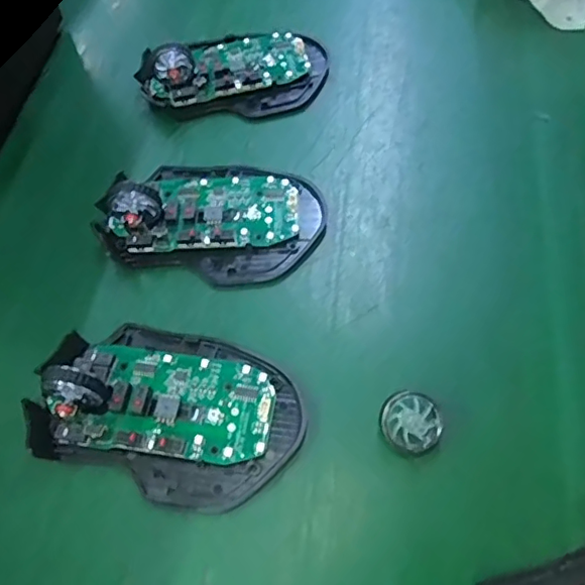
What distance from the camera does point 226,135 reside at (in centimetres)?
34.0

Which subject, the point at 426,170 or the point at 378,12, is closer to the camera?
the point at 426,170

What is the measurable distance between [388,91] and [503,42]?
0.281ft

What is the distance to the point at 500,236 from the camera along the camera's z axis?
0.967 feet

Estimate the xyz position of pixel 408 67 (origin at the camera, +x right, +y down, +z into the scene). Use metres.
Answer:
(0.075, -0.144, 0.363)

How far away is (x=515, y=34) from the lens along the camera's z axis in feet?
1.216

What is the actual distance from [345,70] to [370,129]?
0.186 feet

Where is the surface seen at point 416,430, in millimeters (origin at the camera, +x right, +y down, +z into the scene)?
(51, 57, 234)

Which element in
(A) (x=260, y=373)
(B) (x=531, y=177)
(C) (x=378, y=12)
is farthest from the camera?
(C) (x=378, y=12)

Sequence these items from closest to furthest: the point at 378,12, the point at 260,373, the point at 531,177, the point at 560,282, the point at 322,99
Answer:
the point at 260,373 < the point at 560,282 < the point at 531,177 < the point at 322,99 < the point at 378,12

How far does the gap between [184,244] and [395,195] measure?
11.8cm

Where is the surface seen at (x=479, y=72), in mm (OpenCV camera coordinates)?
(117, -138, 355)

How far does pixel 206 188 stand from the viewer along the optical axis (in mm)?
310

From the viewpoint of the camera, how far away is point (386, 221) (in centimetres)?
30.5

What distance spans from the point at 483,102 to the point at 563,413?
190 millimetres

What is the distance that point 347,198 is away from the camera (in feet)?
1.031

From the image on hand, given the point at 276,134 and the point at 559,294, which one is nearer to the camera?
the point at 559,294

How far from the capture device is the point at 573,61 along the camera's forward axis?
36.3 centimetres

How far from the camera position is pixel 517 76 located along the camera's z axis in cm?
35.5

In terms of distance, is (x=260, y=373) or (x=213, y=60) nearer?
(x=260, y=373)

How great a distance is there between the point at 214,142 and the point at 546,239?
194 millimetres

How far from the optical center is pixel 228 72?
35.3cm

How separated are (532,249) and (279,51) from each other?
201 mm
